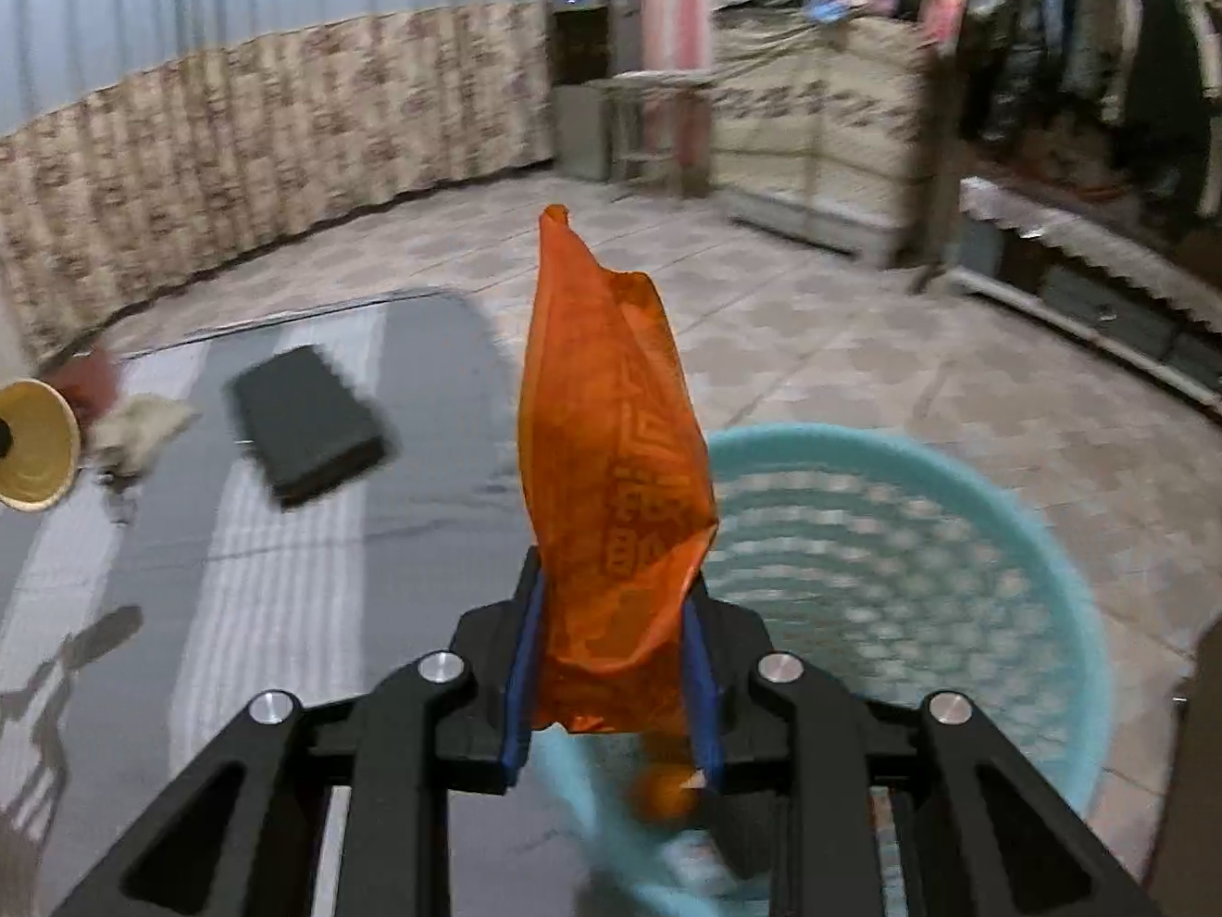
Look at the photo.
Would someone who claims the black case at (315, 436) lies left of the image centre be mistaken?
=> no
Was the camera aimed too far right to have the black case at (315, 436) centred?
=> yes
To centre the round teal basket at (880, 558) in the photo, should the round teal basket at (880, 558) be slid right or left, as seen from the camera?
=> left
